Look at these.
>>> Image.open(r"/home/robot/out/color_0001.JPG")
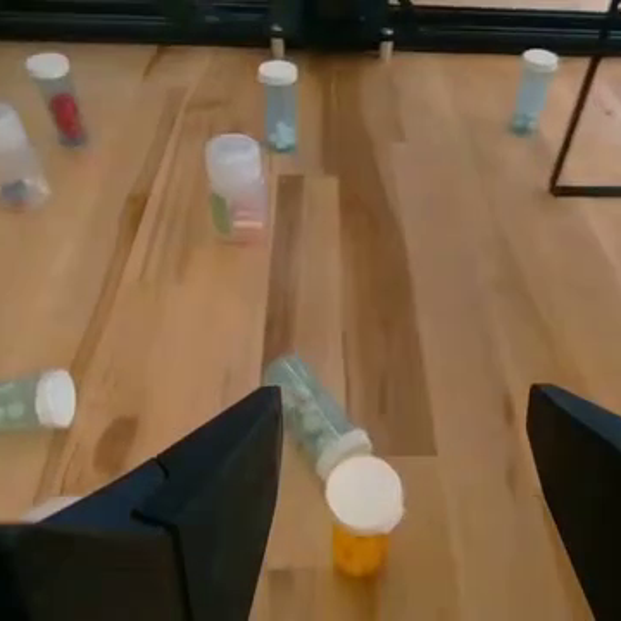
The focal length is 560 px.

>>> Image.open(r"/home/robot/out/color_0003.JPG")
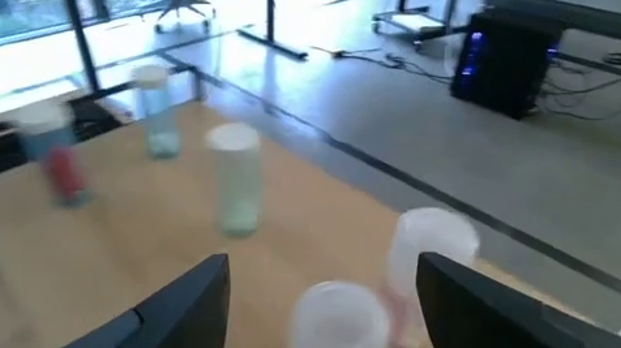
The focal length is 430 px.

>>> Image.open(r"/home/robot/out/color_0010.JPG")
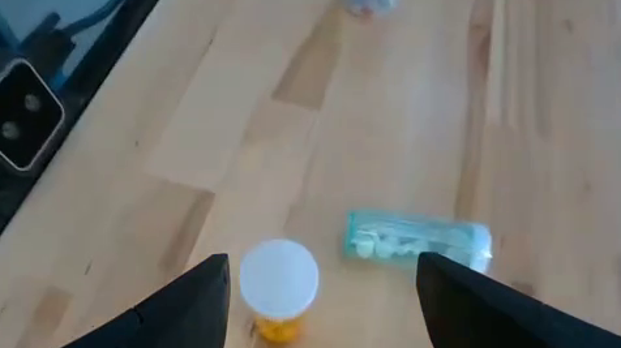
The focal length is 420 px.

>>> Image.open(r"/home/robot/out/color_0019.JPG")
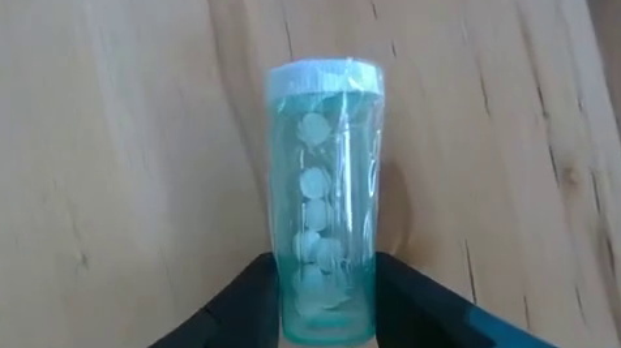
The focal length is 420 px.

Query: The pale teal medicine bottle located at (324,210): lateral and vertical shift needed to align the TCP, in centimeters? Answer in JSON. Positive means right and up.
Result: {"right_cm": -0.3, "up_cm": 2.0}
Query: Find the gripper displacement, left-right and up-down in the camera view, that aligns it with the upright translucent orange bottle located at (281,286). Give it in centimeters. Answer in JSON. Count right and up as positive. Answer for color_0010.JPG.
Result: {"right_cm": -1.4, "up_cm": -1.9}
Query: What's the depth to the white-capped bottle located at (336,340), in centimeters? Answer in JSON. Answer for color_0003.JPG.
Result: {"answer_cm": 13.4}
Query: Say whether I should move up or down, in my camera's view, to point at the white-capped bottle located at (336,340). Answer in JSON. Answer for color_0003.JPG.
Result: {"answer": "down"}
